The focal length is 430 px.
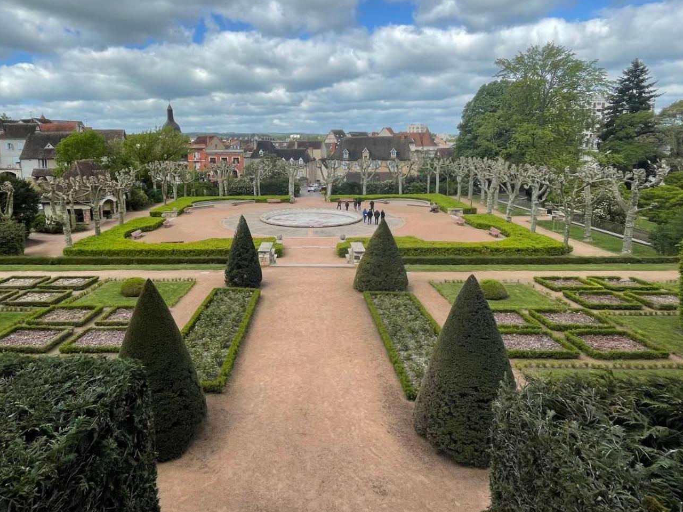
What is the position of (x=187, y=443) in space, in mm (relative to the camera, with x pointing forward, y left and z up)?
(9022, 3242, -3825)

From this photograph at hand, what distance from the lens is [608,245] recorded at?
1177 inches

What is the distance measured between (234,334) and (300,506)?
6722 mm

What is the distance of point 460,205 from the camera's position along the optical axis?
142 ft

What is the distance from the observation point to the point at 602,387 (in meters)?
5.43

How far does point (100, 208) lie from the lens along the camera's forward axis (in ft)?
109

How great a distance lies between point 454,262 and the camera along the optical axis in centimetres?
2395

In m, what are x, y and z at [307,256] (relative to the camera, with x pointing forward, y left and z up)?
(24.44, 2.09, 0.10)

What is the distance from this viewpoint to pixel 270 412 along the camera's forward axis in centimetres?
1039

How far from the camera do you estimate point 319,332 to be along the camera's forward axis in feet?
48.0

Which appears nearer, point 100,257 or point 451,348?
point 451,348

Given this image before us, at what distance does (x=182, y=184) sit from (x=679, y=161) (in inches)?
2148

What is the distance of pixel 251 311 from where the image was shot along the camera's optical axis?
15553 millimetres

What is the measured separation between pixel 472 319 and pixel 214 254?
16699mm

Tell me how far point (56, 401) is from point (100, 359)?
1.19 metres

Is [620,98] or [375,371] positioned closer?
[375,371]

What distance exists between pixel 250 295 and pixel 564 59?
127ft

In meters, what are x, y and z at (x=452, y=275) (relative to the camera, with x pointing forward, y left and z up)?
(21.93, -5.14, -0.78)

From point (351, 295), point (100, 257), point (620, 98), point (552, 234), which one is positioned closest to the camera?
point (351, 295)

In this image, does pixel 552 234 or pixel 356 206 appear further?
pixel 356 206

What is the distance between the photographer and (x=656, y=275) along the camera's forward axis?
2297 centimetres

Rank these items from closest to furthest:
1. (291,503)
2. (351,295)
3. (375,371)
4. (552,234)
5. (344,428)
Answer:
(291,503)
(344,428)
(375,371)
(351,295)
(552,234)

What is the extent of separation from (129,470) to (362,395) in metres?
7.02
